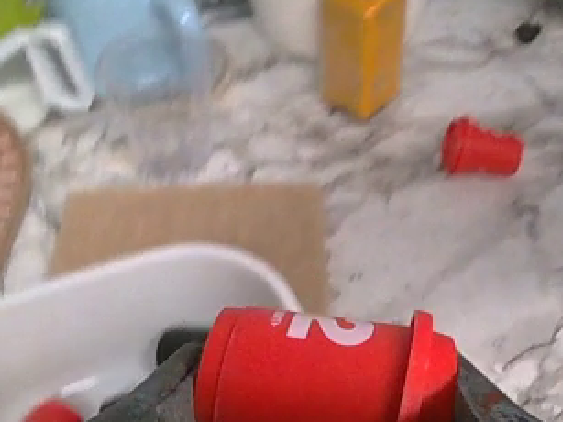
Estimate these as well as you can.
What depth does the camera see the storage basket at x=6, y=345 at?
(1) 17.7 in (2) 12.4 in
(2) 12.4 in
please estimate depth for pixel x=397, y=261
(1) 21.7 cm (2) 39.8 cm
(2) 39.8 cm
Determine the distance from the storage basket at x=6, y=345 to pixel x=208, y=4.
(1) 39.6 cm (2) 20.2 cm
(1) 39.6 cm
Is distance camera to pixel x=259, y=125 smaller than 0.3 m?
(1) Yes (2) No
(2) No
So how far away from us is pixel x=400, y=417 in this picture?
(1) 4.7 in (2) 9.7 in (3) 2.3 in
(1) 4.7 in
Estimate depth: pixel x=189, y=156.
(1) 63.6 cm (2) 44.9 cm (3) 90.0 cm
(2) 44.9 cm
